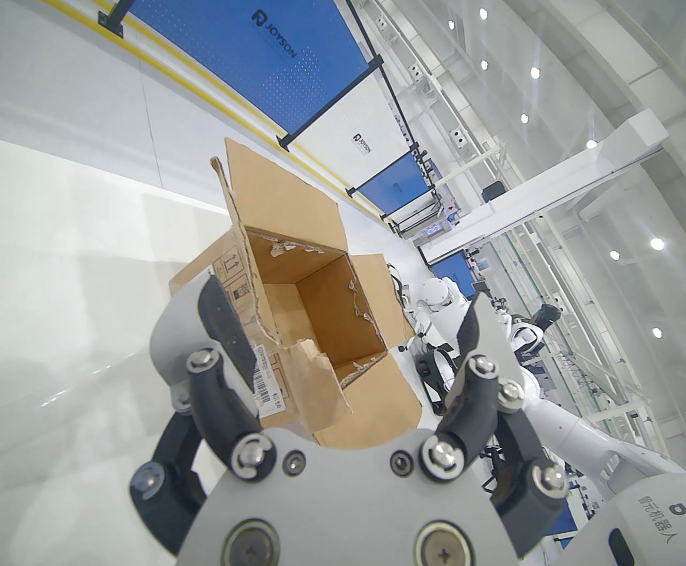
Quick one: depth of the box seen at (317, 300)?
A. 0.6 m
B. 1.1 m
C. 2.0 m
=> A
Estimate the real-world distance between the box seen at (317, 300) and pixel (573, 66).
A. 8.7 m
B. 47.3 m
C. 26.9 m
D. 15.3 m
=> A
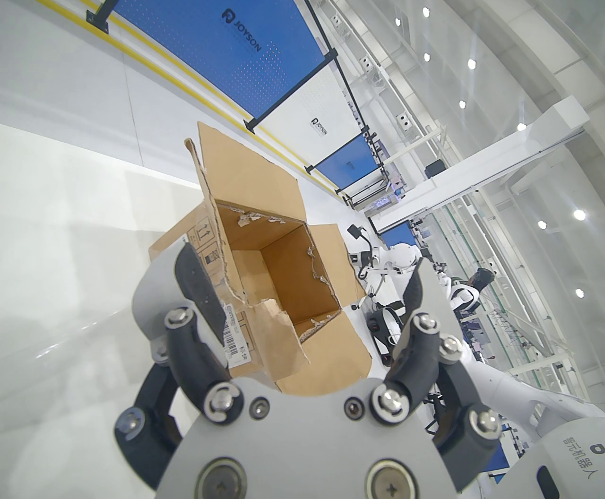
Quick one: depth of pixel (133, 93)?
A. 10.5 m
B. 2.6 m
C. 5.3 m
D. 1.3 m
=> D
Estimate the real-world distance between the box seen at (265, 264) and pixel (122, 42).
A. 1.2 m
B. 2.0 m
C. 3.4 m
D. 0.7 m
=> B
